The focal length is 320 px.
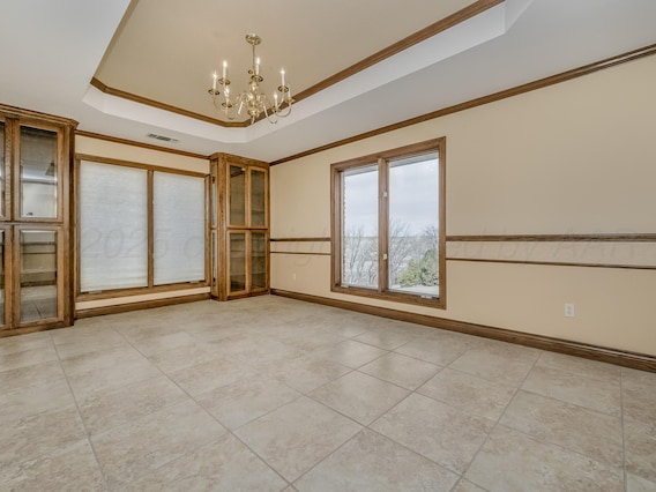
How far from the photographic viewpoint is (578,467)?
147 centimetres

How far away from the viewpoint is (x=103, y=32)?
252cm

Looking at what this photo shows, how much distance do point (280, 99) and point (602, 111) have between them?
345 centimetres

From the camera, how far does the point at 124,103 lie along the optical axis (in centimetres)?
411

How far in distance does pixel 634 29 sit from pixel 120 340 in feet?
17.8

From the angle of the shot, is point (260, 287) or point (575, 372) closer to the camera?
point (575, 372)

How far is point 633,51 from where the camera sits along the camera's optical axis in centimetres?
251

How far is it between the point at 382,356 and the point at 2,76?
443 centimetres

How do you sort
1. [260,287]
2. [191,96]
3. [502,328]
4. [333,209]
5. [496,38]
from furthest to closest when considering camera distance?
[260,287] > [333,209] > [191,96] > [502,328] > [496,38]

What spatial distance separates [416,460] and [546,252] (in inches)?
96.7

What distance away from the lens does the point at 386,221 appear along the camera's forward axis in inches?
178

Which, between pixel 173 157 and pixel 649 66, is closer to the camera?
pixel 649 66

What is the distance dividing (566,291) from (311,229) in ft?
12.4

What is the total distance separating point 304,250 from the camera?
5.72 meters

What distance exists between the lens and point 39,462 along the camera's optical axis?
5.34 ft

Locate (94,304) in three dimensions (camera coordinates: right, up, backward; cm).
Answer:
(-335, -84, -473)

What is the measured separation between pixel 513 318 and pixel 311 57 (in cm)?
339

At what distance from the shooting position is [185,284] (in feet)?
18.5

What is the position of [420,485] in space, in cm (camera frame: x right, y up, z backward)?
(42, -107, -139)

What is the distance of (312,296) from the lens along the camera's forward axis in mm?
5522

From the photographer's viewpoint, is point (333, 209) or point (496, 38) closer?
point (496, 38)

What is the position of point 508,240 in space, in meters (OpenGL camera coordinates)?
(1.91, 0.05, -3.26)

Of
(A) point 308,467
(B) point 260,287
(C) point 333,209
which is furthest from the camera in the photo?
(B) point 260,287
